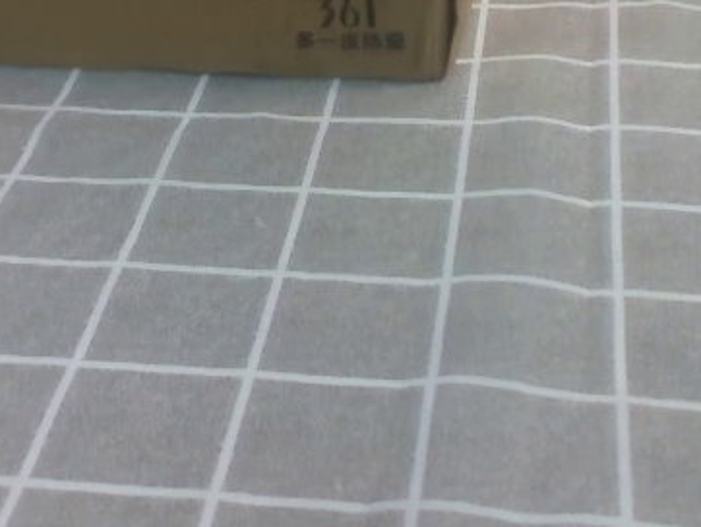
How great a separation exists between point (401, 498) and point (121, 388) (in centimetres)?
8.2

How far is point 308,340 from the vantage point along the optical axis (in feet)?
1.031

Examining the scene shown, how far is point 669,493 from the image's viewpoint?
0.270m

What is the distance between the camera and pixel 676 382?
29.5 cm

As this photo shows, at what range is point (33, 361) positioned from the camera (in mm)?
316

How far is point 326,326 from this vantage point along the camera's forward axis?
0.318 m

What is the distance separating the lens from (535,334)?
0.310m

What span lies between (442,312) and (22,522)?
0.120 metres

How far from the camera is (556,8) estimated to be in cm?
43.5

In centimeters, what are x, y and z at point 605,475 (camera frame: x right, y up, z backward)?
(6.0, -5.0, -27.5)

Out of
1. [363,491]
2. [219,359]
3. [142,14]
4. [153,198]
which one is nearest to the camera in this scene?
[363,491]

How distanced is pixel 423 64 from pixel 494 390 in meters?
0.144

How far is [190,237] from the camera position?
1.149 ft

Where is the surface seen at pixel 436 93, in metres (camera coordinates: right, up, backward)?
(0.030, 0.058, -0.398)

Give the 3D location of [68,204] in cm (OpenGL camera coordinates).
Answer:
(-8.8, 1.9, -36.5)

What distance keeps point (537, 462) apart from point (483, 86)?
6.40 inches

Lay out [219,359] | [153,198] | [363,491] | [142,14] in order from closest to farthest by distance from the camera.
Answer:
[363,491], [219,359], [153,198], [142,14]

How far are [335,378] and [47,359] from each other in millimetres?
79

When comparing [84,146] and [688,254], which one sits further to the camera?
[84,146]

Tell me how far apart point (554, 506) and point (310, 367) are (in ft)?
0.244

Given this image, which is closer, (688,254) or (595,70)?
(688,254)

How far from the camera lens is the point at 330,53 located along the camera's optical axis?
1.315ft

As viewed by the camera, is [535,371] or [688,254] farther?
[688,254]
